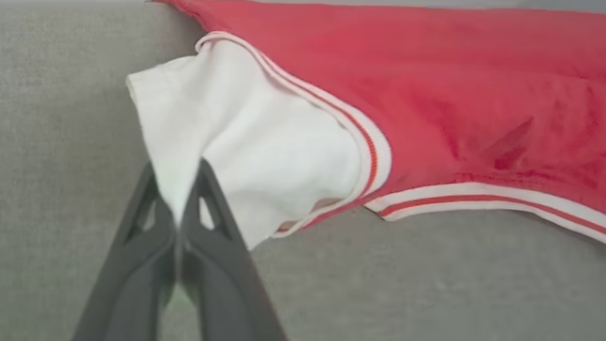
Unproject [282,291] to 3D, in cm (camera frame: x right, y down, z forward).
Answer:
(-1.1, 5.8, 23.0)

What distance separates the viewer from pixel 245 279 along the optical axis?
0.072 metres

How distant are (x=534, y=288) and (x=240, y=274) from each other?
0.259m

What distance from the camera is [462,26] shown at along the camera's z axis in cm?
28.6

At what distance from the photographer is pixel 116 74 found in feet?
0.843

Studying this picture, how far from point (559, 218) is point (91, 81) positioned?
0.893ft

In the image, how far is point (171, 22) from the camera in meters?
0.297

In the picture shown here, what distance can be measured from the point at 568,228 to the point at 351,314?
13.7 centimetres

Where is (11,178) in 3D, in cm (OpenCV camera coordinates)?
(-14.3, 0.6, 20.3)

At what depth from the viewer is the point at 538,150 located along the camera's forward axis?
27.3cm

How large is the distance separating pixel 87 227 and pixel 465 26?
23.7 cm

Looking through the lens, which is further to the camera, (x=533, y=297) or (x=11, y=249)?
(x=533, y=297)

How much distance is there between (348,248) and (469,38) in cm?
13.7

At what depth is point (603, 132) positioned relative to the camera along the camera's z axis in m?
0.294

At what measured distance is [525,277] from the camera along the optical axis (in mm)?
290

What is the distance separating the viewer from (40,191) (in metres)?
0.206

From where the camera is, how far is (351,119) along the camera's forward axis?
0.187 metres

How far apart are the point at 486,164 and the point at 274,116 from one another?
0.467ft

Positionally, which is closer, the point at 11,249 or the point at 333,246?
the point at 11,249

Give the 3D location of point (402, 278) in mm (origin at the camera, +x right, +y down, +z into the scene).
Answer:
(48, 54, 259)
